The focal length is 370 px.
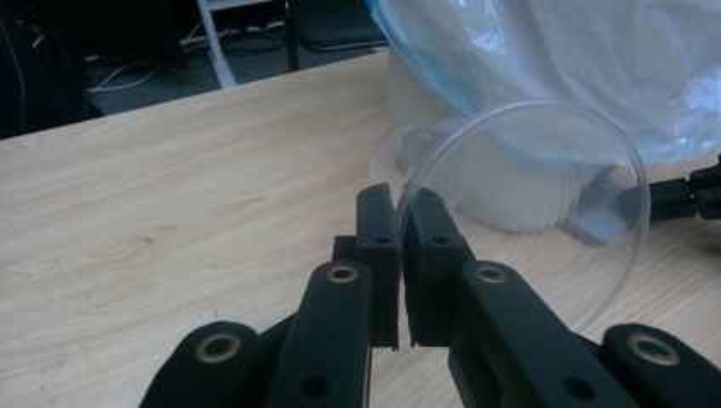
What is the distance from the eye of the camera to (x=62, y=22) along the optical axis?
4.944 ft

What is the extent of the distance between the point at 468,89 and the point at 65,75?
1700 mm

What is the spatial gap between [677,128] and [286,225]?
250mm

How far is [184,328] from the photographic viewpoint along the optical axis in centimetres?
23.4

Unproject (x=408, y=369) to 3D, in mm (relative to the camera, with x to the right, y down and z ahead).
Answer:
(28, 97, 217)

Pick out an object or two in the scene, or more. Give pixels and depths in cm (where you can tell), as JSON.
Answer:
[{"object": "pale plastic bag", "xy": [594, 68], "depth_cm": 17.1}, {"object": "clear plastic cup", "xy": [527, 196]}]

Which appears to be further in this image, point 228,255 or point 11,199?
point 11,199

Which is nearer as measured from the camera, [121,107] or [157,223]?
[157,223]

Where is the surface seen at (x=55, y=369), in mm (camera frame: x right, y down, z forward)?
(-180, 98, 217)

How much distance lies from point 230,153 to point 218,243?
10.8cm

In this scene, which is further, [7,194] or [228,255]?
[7,194]

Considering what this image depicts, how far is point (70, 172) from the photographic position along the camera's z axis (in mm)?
333

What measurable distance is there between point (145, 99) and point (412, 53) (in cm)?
164.7

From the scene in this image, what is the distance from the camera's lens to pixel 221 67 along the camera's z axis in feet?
5.32

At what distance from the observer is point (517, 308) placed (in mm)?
63

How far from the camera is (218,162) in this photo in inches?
13.47

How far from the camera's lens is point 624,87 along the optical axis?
0.564ft

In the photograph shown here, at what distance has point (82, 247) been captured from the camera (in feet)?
0.91
